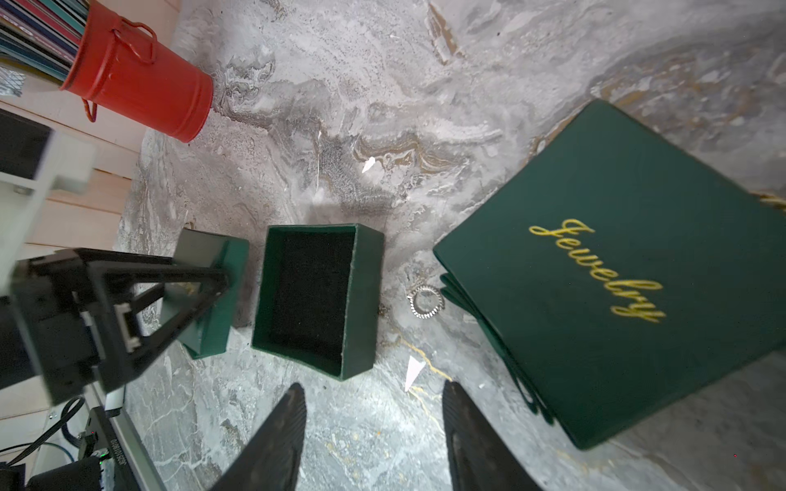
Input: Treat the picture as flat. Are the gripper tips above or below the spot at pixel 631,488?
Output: In the picture, the gripper tips are above the spot at pixel 631,488.
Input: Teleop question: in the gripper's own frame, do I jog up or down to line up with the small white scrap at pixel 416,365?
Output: To aim directly at the small white scrap at pixel 416,365, the end effector must shift, in its own frame, down.
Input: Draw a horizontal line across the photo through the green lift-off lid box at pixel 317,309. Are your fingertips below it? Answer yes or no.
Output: Yes.
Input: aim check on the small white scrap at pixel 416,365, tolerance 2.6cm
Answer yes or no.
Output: no
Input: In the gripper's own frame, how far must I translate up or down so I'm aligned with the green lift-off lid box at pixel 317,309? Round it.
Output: The up/down move of the end effector in its own frame that lines it up with the green lift-off lid box at pixel 317,309 is 4cm down.
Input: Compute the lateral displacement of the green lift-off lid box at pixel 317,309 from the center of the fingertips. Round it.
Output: It comes to 4cm left.
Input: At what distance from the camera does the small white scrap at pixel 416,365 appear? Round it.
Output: The small white scrap at pixel 416,365 sits about 16cm away.
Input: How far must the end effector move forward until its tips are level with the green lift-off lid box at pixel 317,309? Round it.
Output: 9cm along the approach axis.
